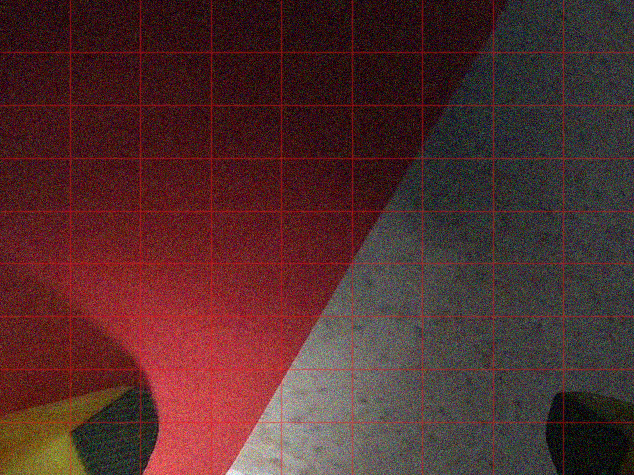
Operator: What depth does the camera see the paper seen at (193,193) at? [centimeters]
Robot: About 9 centimeters.
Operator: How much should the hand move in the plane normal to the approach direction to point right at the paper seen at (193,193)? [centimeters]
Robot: Left: 3 centimeters, up: 5 centimeters.
